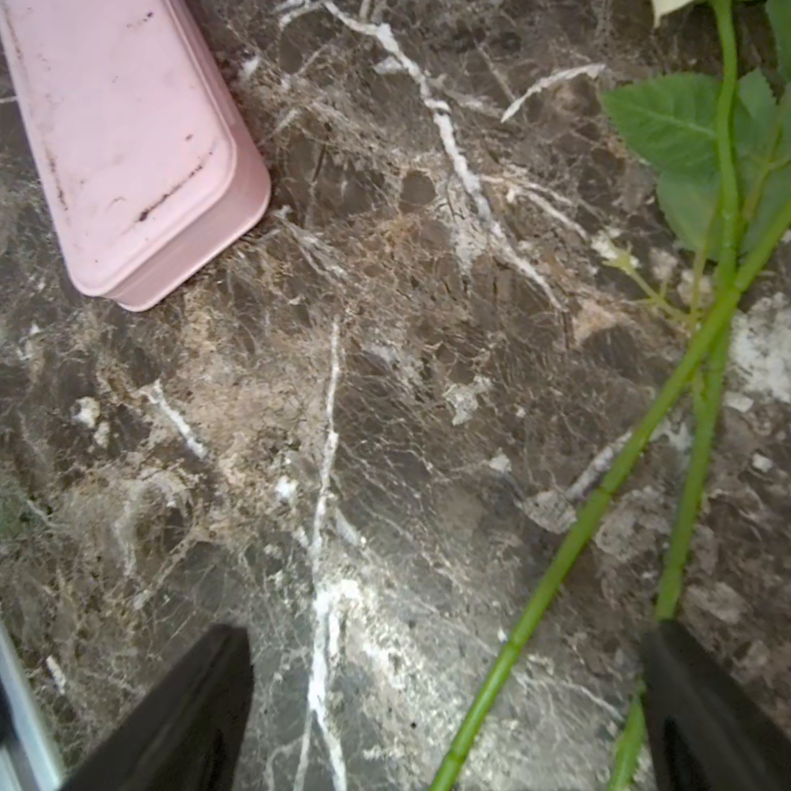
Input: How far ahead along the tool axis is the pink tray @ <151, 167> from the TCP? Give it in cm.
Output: 16.7 cm more.
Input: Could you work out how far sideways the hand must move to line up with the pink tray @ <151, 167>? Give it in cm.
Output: Close to 11.8 cm left.
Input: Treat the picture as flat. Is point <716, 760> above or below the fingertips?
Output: In the picture, point <716, 760> is below the fingertips.
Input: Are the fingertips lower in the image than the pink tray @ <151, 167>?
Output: Yes.
